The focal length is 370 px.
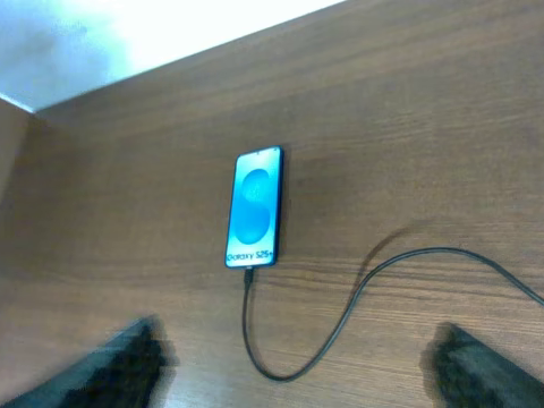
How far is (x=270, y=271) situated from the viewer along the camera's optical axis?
44.2 cm

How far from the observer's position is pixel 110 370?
0.248 feet

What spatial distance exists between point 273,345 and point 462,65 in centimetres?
38.0

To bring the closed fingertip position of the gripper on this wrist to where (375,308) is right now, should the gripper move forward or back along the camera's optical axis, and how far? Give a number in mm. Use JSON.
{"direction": "forward", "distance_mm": 266}

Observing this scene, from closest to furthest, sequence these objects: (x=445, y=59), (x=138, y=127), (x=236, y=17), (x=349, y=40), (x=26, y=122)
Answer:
1. (x=445, y=59)
2. (x=349, y=40)
3. (x=236, y=17)
4. (x=138, y=127)
5. (x=26, y=122)

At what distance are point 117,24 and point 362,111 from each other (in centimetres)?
47.6

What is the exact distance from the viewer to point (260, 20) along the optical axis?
0.598m

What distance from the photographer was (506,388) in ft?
0.201

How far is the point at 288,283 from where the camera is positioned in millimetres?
424

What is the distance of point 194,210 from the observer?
0.547 meters

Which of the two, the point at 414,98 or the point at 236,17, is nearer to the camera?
the point at 414,98

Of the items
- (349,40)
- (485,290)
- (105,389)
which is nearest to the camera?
(105,389)

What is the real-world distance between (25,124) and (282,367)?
3.025 feet

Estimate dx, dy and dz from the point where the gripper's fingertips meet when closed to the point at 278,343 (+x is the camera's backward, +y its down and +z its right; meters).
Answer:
(-0.310, 0.119, 0.000)

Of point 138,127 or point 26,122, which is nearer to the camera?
point 138,127

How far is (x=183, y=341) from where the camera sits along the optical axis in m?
0.476

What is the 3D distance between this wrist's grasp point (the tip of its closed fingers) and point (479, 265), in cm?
29.4

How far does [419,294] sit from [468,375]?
292 millimetres

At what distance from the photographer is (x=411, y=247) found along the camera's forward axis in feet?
1.188

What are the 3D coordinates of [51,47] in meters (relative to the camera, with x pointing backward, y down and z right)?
(-0.742, -0.304, -0.425)

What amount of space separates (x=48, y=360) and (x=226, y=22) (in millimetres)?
614

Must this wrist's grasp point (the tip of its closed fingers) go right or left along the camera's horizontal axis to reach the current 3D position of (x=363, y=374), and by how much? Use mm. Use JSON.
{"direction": "right", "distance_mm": 80}

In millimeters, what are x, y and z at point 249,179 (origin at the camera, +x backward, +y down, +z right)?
(-497, -33, -28)

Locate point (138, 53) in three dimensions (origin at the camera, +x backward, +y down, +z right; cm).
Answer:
(-72.1, -28.7, -25.3)

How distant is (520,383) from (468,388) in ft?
0.055

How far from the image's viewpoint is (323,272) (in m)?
0.405

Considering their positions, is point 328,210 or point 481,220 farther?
point 328,210
